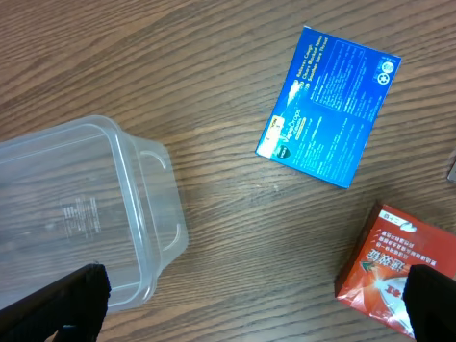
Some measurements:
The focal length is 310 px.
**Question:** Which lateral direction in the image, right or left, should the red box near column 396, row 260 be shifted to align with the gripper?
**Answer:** left

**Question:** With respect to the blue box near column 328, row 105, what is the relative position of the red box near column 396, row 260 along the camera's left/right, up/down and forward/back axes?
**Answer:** 5.1cm to the right, 12.3cm down, 0.9cm back

